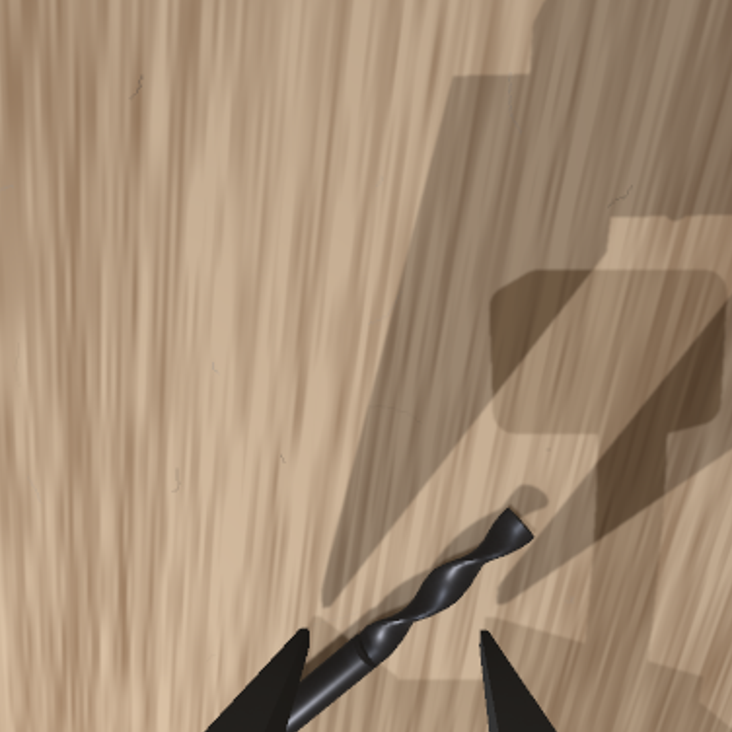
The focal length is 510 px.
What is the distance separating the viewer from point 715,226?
13.3 cm

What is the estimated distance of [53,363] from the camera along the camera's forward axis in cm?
15.7

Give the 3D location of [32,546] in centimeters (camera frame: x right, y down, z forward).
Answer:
(-10.3, 5.7, 16.7)

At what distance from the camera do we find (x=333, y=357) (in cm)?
14.9

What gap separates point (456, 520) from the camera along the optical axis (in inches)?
5.97

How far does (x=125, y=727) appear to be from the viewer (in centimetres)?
17.4

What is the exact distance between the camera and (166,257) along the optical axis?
0.492 ft

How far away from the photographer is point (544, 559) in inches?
5.93

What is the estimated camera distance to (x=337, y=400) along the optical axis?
15.0 centimetres

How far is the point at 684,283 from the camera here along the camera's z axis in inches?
5.35

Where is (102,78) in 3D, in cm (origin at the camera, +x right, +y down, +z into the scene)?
(-6.4, -6.9, 14.6)

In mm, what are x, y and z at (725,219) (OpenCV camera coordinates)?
(97, -39, 133)
